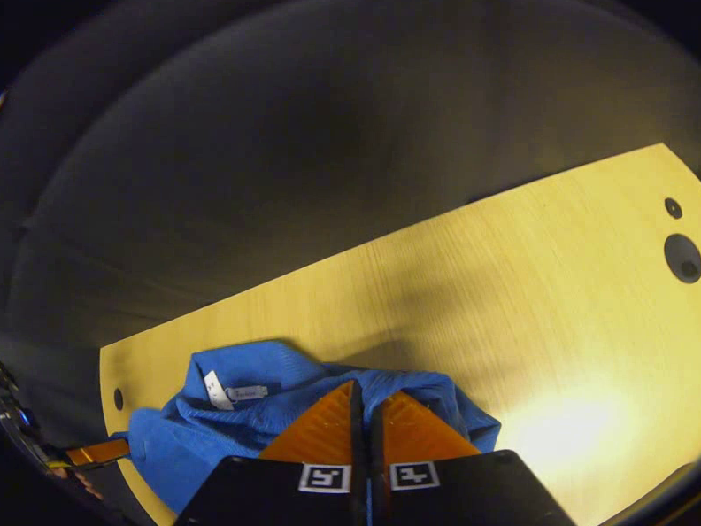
Estimate depth: the spot at pixel (196,305).
[A] 12.5 inches
[B] 21.3 inches
A
Give the depth of the spot at pixel (463,157) relative to the camera.
[A] 15.4 inches
[B] 7.3 inches
[C] 32.4 inches
[D] 68.1 inches
B
How far does the camera sit from the spot at pixel (368,300)?
[A] 9.5 inches
[B] 13.8 inches
A
Estimate the real-world distance between the spot at pixel (486,171) and the spot at pixel (368,300).
[A] 6.4 inches
[B] 3.0 inches
A
